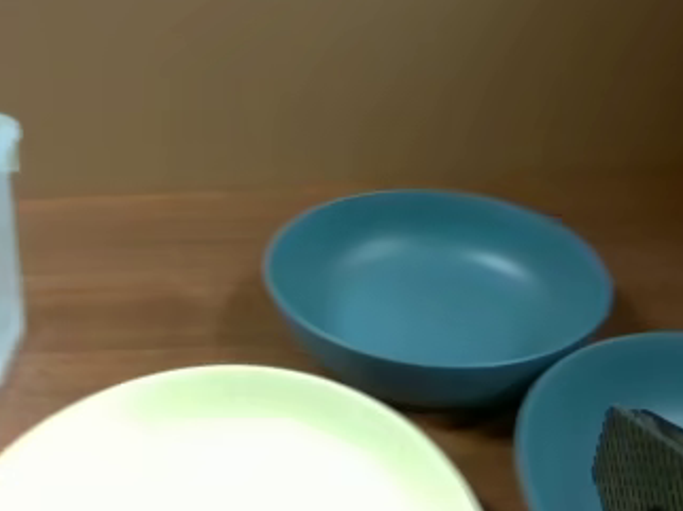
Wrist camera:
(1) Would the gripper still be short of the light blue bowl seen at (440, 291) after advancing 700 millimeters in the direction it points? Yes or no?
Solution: No.
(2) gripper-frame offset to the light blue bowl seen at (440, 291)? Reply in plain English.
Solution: Move the gripper 102 millimeters right, 183 millimeters down and 318 millimeters forward.
